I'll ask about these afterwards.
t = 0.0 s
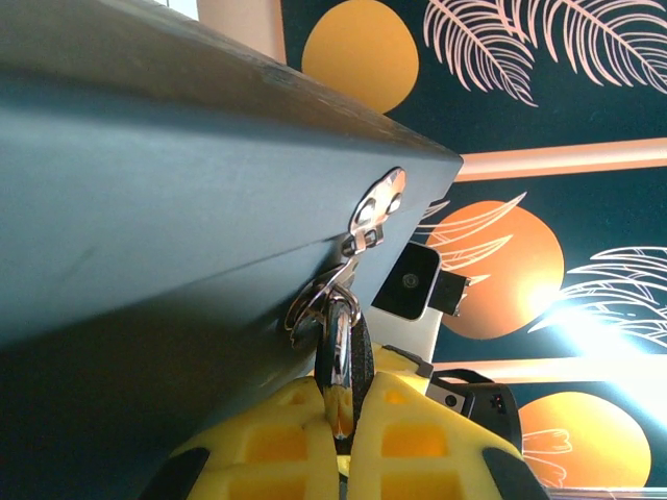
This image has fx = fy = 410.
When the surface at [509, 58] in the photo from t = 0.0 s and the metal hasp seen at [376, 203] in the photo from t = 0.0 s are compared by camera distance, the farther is the surface at [509, 58] in the photo from t = 0.0 s.
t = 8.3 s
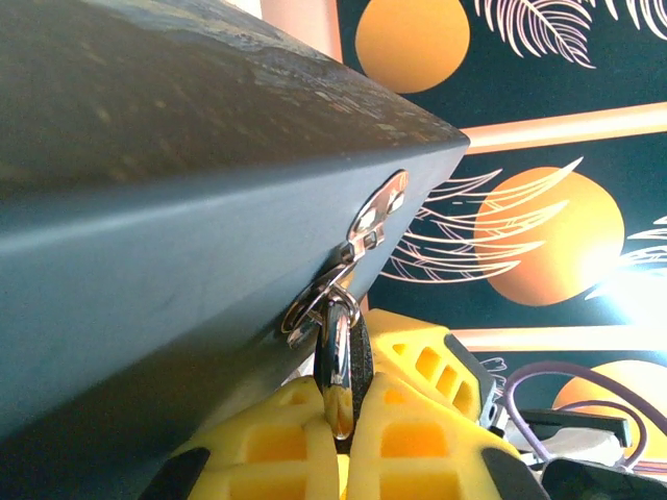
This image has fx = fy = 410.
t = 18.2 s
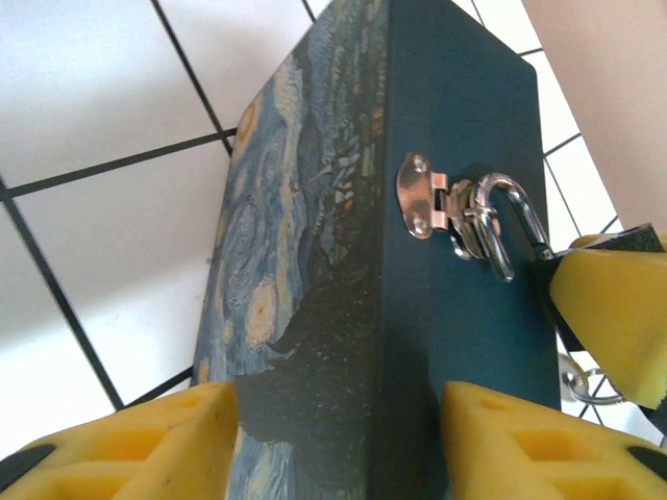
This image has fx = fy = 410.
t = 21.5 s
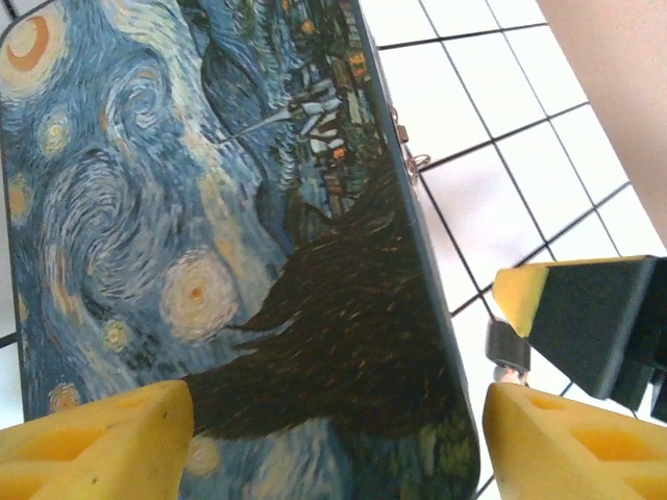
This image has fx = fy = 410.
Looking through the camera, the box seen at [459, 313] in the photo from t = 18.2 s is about 0.104 m away.
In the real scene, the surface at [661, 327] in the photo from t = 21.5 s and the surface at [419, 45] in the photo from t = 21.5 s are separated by 0.278 m, point to point.
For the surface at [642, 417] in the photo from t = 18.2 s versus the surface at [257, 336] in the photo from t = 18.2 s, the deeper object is the surface at [642, 417] in the photo from t = 18.2 s.
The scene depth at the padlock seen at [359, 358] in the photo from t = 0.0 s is 0.088 m.
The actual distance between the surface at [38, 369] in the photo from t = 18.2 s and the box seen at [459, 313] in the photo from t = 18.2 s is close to 0.158 m.
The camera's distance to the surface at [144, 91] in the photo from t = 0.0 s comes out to 0.042 m.
